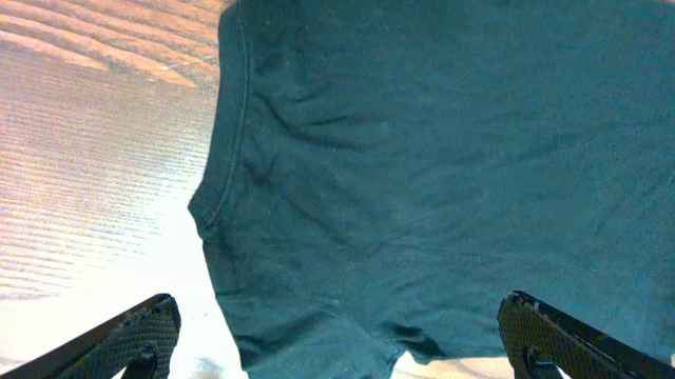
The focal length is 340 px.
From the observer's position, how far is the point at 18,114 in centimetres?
23.7

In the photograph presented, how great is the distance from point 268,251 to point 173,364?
13.8cm

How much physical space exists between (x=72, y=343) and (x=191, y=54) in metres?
0.233

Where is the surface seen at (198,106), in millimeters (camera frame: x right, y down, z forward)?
(-107, -63, 258)

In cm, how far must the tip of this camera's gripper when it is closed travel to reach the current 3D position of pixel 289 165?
19.7

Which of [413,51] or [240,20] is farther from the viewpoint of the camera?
[413,51]

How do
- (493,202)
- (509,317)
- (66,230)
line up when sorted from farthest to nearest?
(493,202) → (66,230) → (509,317)

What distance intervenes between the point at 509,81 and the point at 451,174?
3.74 inches

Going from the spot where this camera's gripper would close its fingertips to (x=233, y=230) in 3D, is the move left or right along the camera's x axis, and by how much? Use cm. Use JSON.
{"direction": "left", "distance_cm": 8.8}

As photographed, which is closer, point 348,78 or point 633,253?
point 348,78

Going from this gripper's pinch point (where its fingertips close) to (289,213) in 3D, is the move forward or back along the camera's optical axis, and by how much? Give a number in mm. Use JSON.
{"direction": "forward", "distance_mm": 195}

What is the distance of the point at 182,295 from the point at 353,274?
0.150 meters

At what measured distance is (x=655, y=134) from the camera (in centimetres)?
34.3

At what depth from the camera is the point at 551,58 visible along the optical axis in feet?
0.991

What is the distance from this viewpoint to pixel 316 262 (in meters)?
0.307

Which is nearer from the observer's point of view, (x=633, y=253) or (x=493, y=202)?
(x=493, y=202)

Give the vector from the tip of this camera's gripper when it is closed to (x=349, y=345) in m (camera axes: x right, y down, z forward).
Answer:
(0.010, 0.119, 0.239)

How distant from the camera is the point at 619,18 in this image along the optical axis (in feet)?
1.003

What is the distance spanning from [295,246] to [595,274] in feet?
1.072

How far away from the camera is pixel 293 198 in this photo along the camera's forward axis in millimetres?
288

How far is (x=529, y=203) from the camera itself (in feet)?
1.091

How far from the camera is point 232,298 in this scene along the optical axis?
299mm

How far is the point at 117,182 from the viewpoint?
26.0cm

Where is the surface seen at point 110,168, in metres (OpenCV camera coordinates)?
(-0.174, -0.016, 0.257)

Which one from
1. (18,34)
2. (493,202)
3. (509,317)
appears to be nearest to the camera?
(509,317)

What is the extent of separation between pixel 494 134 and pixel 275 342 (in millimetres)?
277

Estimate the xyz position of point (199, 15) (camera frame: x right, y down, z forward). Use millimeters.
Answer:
(-100, -125, 243)
